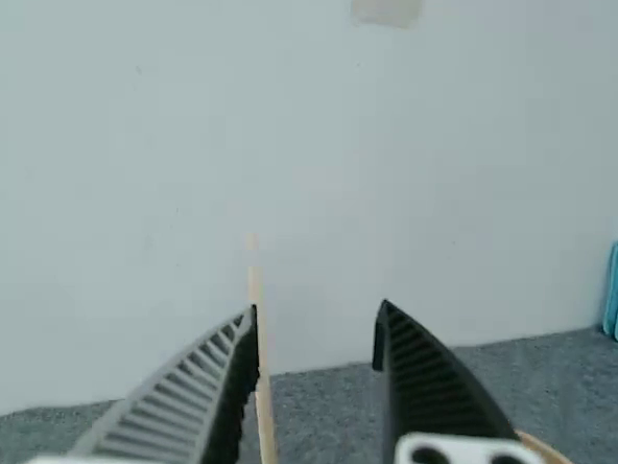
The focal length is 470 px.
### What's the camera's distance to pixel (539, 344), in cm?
approximately 55.1 centimeters

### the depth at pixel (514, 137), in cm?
approximately 44.2 centimeters

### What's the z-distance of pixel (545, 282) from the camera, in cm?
approximately 53.2 centimeters

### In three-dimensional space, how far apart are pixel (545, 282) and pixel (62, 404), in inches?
approximately 20.1 inches

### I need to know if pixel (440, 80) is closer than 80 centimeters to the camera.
yep

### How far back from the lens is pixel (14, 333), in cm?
approximately 38.8 centimeters

